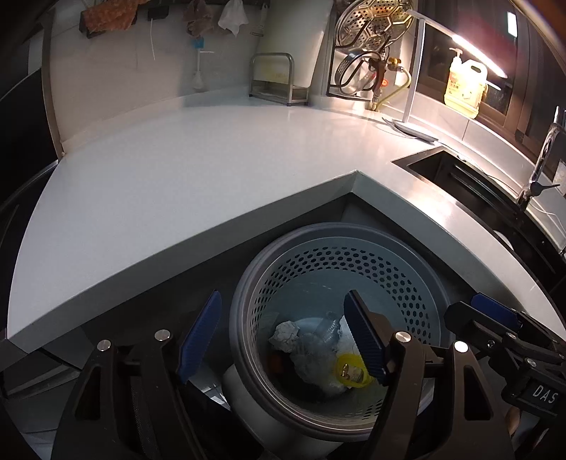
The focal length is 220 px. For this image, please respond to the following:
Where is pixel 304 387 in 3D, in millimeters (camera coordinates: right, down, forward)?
(38, 274, 323)

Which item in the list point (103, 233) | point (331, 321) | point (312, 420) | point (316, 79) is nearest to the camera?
point (312, 420)

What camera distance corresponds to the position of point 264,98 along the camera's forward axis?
0.617 meters

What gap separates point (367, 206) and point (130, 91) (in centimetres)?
68.8

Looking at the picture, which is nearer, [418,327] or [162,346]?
[162,346]

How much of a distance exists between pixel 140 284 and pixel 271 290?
7.10 inches

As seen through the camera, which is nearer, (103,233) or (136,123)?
(103,233)

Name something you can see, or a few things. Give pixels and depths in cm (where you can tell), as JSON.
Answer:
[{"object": "yellow jug", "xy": [463, 88]}, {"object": "metal rack", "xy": [276, 81], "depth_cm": 54.2}, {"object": "round grey perforated trash bin", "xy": [318, 258], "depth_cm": 32.2}, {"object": "white L-shaped counter", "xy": [177, 177], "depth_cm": 23.4}, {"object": "desk lamp", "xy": [417, 131], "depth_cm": 47.7}, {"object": "faucet", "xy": [541, 159]}]

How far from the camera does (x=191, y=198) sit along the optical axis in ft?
0.671

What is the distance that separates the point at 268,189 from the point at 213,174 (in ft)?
0.243

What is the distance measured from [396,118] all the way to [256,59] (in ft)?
1.820

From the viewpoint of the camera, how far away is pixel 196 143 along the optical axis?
31.1 cm

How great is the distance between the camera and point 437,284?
0.227 m

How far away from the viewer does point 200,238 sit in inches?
6.94

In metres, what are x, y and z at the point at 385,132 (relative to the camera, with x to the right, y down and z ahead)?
(0.261, -0.266, 0.467)

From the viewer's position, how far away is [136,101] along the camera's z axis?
43.4 cm

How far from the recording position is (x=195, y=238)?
0.567 ft

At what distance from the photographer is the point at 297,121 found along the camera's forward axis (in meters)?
0.429
